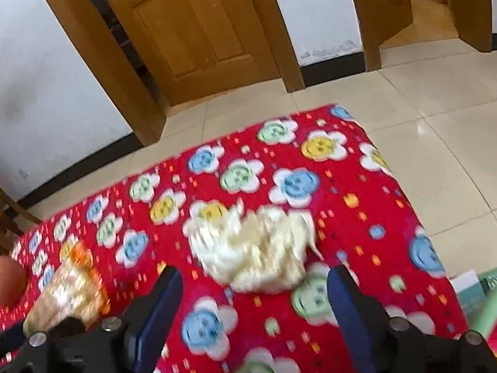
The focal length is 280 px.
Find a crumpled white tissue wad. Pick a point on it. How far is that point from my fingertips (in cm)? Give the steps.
Where the fingertips would meet: pixel (255, 275), depth ~ 12.9 cm
Crumpled white tissue wad: pixel (253, 252), depth ~ 13.3 cm
Forward = object depth - fingertip depth = 13.3 - 12.9 = 0.4 cm
Right of the fingertips ~ -0.1 cm
Down from the fingertips ~ -1.1 cm
Straight-line distance = sqrt(forward**2 + right**2 + down**2) = sqrt(0.4**2 + (-0.1)**2 + (-1.1)**2) = 1.2 cm
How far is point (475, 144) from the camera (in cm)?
76.9
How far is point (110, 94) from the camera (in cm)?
126.9
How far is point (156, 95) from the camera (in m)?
1.730
